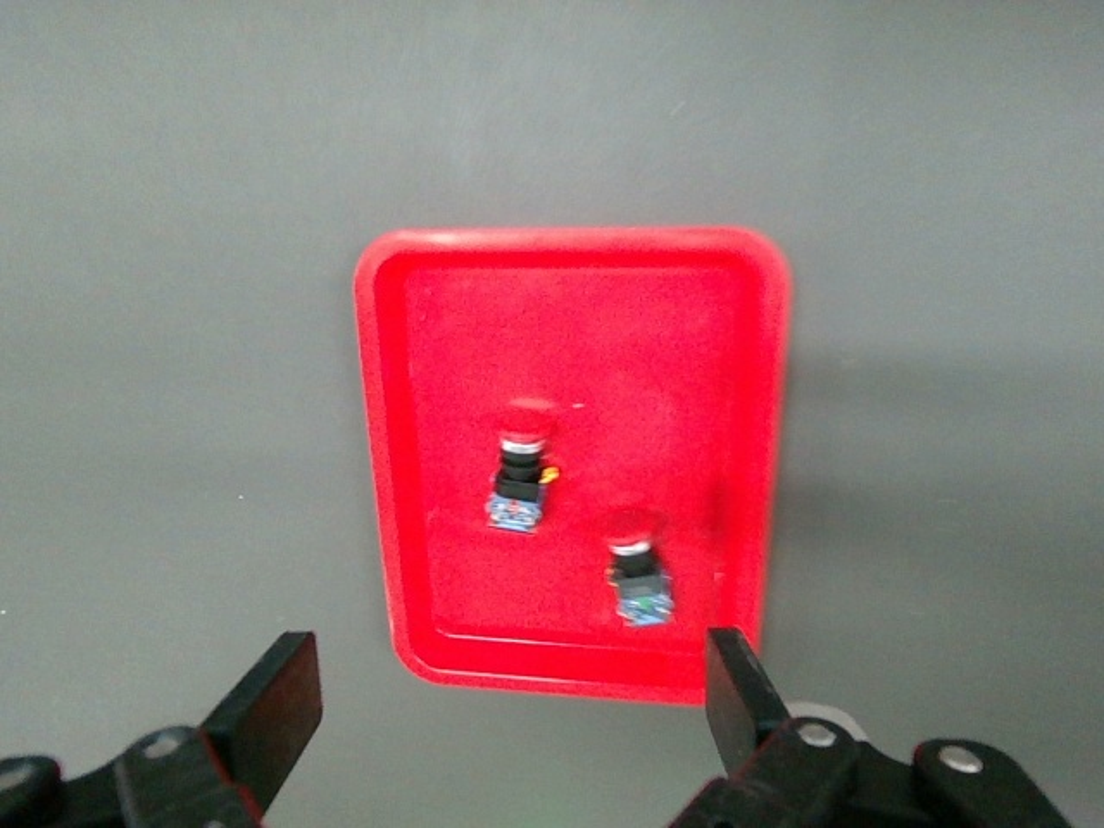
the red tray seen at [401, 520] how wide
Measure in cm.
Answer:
About 27 cm.
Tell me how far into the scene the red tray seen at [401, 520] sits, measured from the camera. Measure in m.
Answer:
About 0.48 m.
